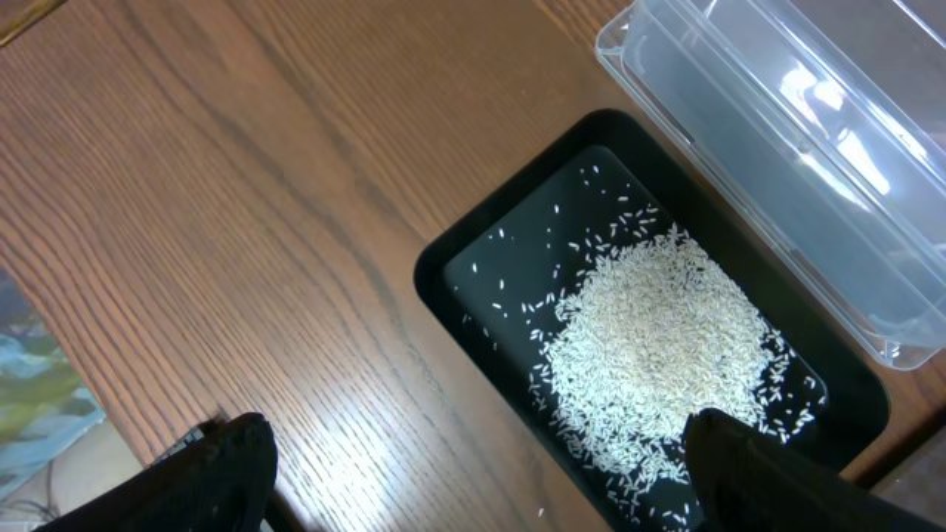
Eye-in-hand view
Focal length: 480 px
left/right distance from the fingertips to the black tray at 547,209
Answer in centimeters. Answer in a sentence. It's 5.2cm to the right.
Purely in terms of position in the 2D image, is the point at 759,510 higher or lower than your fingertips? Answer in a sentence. In the 2D image, the point at 759,510 appears lower than the fingertips.
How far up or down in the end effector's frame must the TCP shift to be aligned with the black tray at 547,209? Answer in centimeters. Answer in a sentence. Go 4.5cm down.
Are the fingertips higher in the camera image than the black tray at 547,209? No.
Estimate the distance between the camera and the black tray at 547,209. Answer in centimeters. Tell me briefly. 35.3cm from the camera.
